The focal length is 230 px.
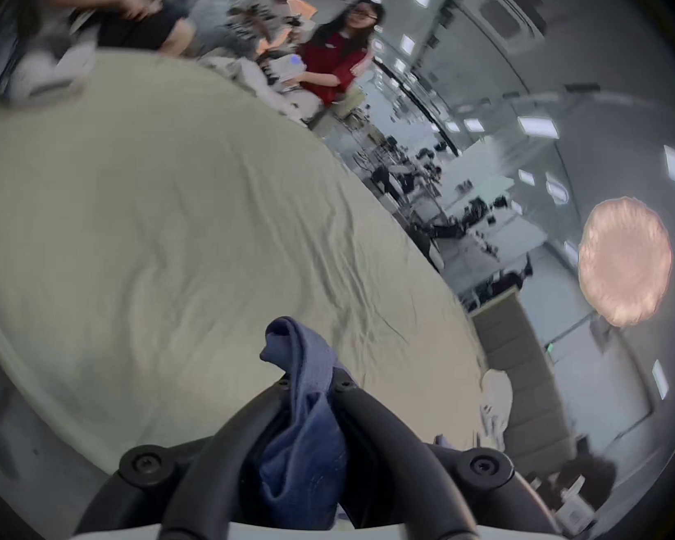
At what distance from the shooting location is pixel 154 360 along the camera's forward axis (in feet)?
0.458

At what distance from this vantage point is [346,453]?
66mm

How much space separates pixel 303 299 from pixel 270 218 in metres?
0.144

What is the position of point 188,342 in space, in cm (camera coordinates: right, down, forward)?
(-13.2, 6.6, 17.2)

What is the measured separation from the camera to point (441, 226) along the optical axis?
9.376ft

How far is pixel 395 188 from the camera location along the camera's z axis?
3.886 metres

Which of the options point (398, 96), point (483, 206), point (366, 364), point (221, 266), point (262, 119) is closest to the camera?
point (221, 266)

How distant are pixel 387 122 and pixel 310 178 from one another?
23.281 feet

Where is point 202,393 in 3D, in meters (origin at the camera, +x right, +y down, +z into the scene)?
(-0.113, 0.106, 0.157)

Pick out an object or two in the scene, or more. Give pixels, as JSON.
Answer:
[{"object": "blue shirt", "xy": [298, 445]}]

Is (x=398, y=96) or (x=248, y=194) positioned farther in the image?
(x=398, y=96)

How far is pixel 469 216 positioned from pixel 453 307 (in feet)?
7.185

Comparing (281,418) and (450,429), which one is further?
(450,429)

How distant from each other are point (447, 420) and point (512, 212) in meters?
4.062

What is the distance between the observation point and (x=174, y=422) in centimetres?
12.5

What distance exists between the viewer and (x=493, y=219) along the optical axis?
7.839 feet

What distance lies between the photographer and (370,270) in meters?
0.528

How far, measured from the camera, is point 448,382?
54.4 cm
